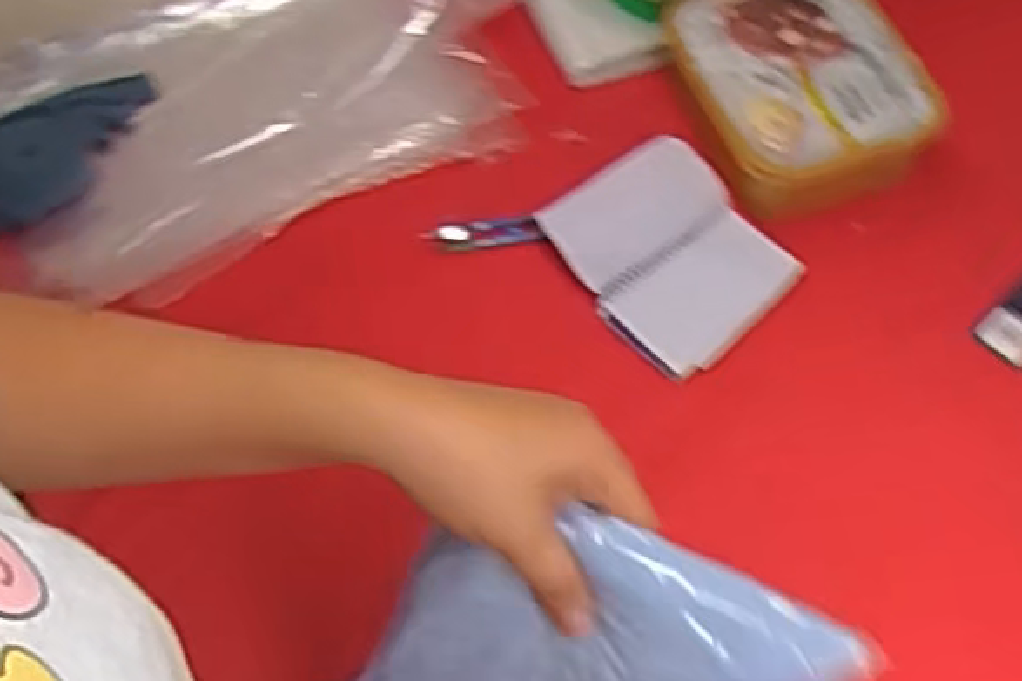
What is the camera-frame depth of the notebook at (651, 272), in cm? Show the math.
Opposite edges: (588, 178), (740, 341)
Actual size across the view ≈ 16.4 cm
Apparent size = √((740 − 588)² + (341 − 178)²) = 223 px
Focal length ≈ 1110 px
Distance = focal length × actual size ÷ apparent size = 1110 × 16.4 ÷ 223 = 81.6 cm
